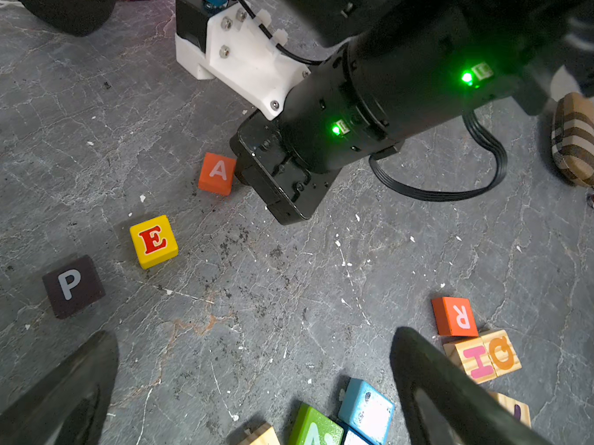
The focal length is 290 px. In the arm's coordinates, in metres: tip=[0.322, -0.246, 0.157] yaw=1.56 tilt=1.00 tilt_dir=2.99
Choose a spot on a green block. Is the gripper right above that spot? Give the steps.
Green block: pixel (315, 435)
Where the gripper would land: (214, 356)
Offset right in the picture ~ 0.070 m
Offset up in the picture ~ -0.043 m
Picture right, in the arm's axes = (cos(yaw), sin(yaw)) = (cos(1.56), sin(1.56)) = (0.011, 1.000)
Picture up, in the arm's axes = (-sin(yaw), cos(yaw)) = (-1.000, 0.011)
Move = offset right * picture right + offset up * picture up = 0.070 * (0.011, 1.000) + (-0.043) * (-1.000, 0.011) = (0.044, 0.070) m
Goal = tip + move = (0.322, -0.246) + (0.044, 0.070) = (0.366, -0.176) m
Distance to move = sqrt(0.044**2 + 0.070**2) = 0.083 m
Lined up (within 0.02 m)? 0.083 >= 0.02, so no
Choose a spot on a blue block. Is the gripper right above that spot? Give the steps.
Blue block: pixel (356, 442)
Where the gripper would land: (214, 356)
Offset right in the picture ~ 0.100 m
Offset up in the picture ~ -0.048 m
Picture right, in the arm's axes = (cos(yaw), sin(yaw)) = (cos(1.56), sin(1.56)) = (0.011, 1.000)
Picture up, in the arm's axes = (-sin(yaw), cos(yaw)) = (-1.000, 0.011)
Move = offset right * picture right + offset up * picture up = 0.100 * (0.011, 1.000) + (-0.048) * (-1.000, 0.011) = (0.049, 0.099) m
Goal = tip + move = (0.322, -0.246) + (0.049, 0.099) = (0.371, -0.147) m
Distance to move = sqrt(0.049**2 + 0.099**2) = 0.110 m
Lined up (within 0.02 m)? 0.110 >= 0.02, so no
